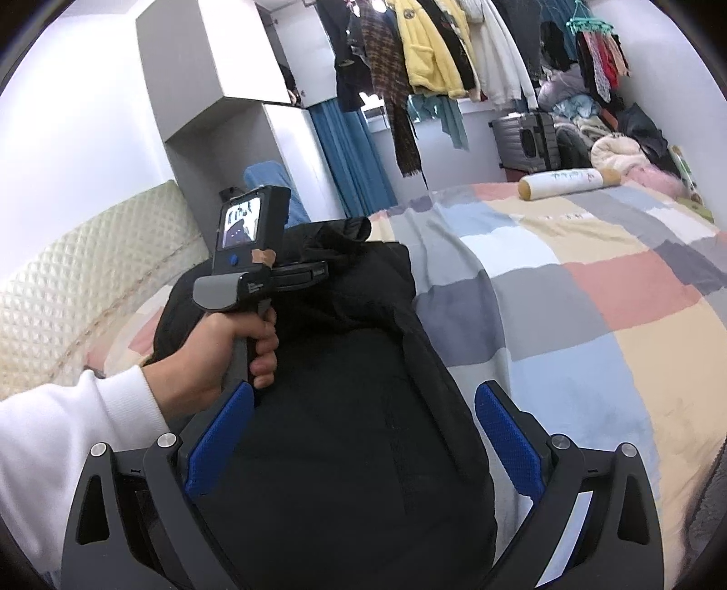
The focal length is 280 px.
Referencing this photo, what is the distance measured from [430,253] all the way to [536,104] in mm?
1100

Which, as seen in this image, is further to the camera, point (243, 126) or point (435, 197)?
point (243, 126)

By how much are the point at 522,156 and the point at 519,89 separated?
2.159 feet

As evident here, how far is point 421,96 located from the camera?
132.8 centimetres

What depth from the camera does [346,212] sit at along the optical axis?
86.57 inches

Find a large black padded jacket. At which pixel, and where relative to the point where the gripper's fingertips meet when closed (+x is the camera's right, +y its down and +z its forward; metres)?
(346, 409), offset (-0.015, 0.064, 0.120)

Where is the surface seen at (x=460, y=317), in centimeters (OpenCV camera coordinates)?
(13.0, 2.0, 35.0)

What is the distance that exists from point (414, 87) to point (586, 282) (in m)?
1.178

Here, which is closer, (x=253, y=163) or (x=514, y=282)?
(x=514, y=282)

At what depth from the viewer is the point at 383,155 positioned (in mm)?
2008

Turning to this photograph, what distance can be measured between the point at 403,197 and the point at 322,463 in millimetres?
2257

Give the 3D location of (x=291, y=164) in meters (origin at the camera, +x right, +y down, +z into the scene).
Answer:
(-0.398, -0.787, 1.428)

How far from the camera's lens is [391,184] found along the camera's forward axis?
2.136 metres

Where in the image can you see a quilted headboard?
[91, 272]

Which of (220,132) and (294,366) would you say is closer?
(294,366)

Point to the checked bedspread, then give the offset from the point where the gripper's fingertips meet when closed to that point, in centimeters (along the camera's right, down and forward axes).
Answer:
[591, 327], offset (27.3, -0.6, 11.8)

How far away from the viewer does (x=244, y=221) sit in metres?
0.227

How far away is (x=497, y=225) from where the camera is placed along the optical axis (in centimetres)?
54.9

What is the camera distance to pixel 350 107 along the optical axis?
1.508m

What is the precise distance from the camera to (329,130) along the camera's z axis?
1.855 metres
